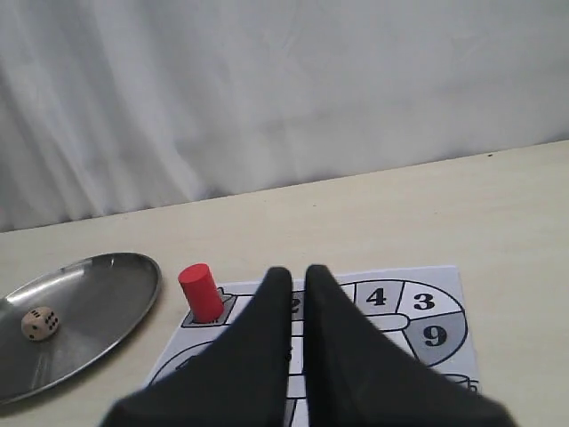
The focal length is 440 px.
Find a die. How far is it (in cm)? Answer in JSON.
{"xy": [40, 322], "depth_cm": 51.5}
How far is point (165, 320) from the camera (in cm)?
50.0
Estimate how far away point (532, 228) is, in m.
0.48
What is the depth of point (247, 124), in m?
0.73
